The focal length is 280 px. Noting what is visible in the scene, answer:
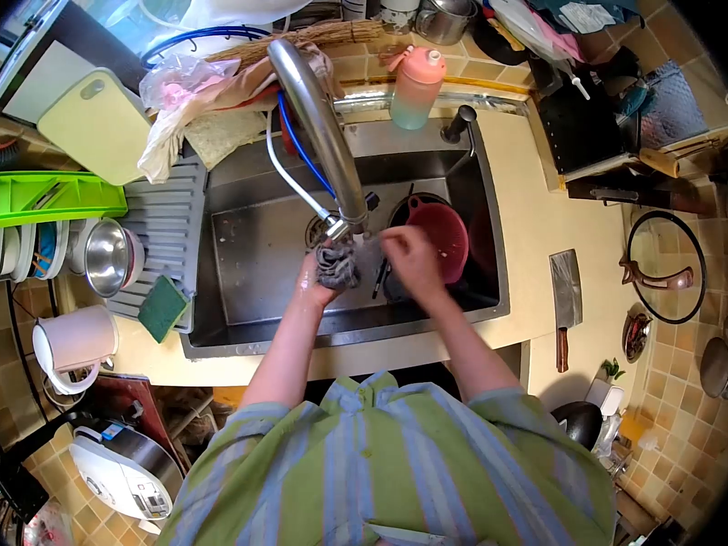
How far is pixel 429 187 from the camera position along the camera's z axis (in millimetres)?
736

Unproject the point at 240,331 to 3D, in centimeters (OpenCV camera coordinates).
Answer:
(-34.8, 16.5, 72.5)

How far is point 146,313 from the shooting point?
18.75 inches

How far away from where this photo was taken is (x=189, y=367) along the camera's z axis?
1.758 feet

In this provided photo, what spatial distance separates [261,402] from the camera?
34.9 cm

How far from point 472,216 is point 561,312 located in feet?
1.11

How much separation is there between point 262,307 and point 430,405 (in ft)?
1.80

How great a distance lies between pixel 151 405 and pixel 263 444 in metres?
0.52

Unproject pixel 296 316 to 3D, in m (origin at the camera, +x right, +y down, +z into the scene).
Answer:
(-0.108, 0.070, 0.441)

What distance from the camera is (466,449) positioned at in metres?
0.25

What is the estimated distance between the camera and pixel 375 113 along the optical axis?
1.717 ft

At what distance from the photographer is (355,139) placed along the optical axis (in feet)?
1.79

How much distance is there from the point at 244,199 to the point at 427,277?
588mm

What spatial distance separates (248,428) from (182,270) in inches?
15.29

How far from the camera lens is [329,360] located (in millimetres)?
559

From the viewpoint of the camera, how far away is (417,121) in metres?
0.51

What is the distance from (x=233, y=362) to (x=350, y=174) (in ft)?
1.65

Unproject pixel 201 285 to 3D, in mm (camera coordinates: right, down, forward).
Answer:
(-425, 31, 647)
